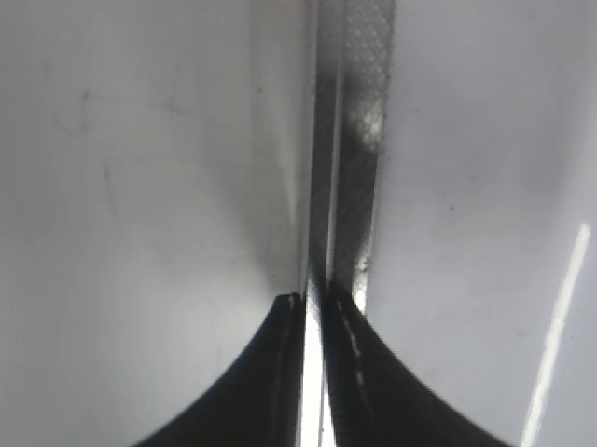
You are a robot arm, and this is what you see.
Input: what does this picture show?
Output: it's a blurry close-up of two dark gripper tips at a long, shiny strip that runs up a pale grey surface.
Input: So how far away from us is the point at <359, 139> in this picture? Reply in plain English.
Output: Close to 110 mm.
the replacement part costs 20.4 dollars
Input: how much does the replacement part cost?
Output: 20.4 dollars
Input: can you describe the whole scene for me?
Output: a long strip with dark and bright reflective parts runs from the top to the bottom of the view, with a pale, scuffed grey surface on both sides. two dark, out-of-focus gripper tips come up from the bottom edge and meet near the strip. there's also a thin bright streak over on the lower right.
Input: How do the spot at <534, 331> and the spot at <561, 111> compare, which is closer to the camera? Reply in plain English.
Output: I'd say the spot at <561, 111>.
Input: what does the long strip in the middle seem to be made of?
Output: it looks like shiny metal.
Input: How far is the point at <359, 139> from the spot at <138, 71>? Reply in plain English.
Output: Roughly 53 mm in a straight line.
